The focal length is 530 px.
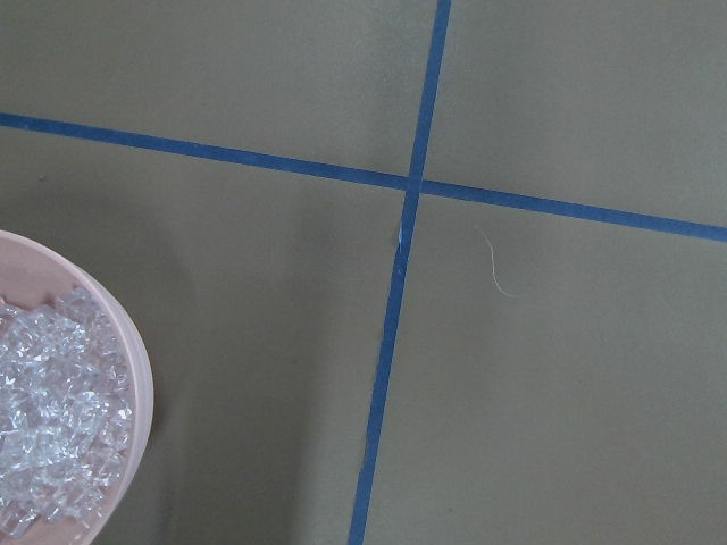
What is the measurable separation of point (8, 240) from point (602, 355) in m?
0.379

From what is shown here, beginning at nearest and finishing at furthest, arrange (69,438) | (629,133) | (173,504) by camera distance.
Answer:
1. (69,438)
2. (173,504)
3. (629,133)

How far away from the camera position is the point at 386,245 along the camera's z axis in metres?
0.378

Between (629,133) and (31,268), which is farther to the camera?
(629,133)

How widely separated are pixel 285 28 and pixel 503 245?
0.229 m

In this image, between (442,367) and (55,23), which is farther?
(55,23)

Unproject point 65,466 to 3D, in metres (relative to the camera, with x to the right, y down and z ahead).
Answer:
(-0.183, 0.120, 0.320)

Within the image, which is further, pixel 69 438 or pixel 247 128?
pixel 247 128

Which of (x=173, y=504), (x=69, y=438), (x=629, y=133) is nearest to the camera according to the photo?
(x=69, y=438)

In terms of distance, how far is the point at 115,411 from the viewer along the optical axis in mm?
331

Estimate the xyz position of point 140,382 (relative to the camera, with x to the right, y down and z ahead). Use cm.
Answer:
(-12.1, 6.0, 28.4)

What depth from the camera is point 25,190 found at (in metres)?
0.382

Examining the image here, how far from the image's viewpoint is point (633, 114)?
38.6 centimetres

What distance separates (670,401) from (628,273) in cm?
9.4

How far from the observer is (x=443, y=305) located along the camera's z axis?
0.374m

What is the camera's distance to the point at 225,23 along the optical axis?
0.394 metres

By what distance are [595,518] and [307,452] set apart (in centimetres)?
20.4

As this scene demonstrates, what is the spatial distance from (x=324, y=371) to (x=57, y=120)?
0.270 meters

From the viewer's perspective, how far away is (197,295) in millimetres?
375

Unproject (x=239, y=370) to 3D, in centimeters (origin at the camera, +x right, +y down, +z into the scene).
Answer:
(-8.9, 7.0, 37.0)

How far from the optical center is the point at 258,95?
0.389 m

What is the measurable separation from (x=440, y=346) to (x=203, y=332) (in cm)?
16.8

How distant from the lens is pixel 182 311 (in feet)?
1.225
